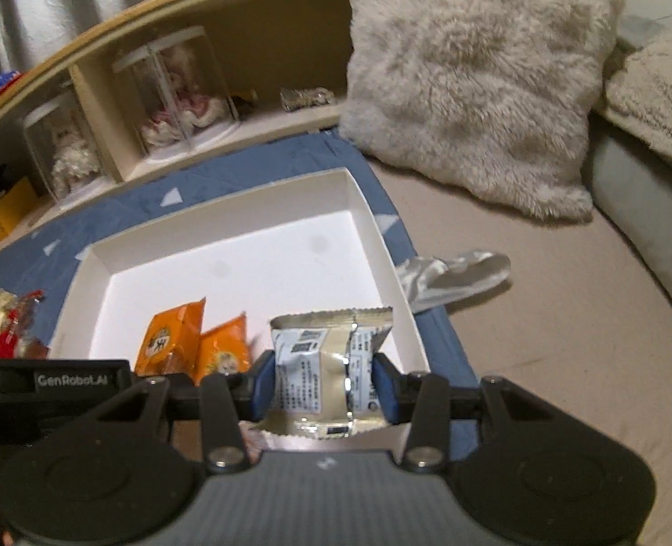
Need the farther of the spot at pixel (286, 6) and the wrapped pastry at (326, 369) from the camera. -> spot at pixel (286, 6)
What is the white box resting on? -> It is resting on a blue cloth with pale triangle shapes.
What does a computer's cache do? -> It keeps frequently used data close at hand so it can be accessed faster.
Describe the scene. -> A black gripper holds a shiny packet with printed labels above a white open box, where orange packets are lying. The box rests on a blue cloth with pale triangles. Behind it are a wooden shelf with clear display cases and a fluffy cushion.
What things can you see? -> Gripper, foil packet, orange packets, white box, blue cloth, wooden shelf, display cases, fluffy cushion
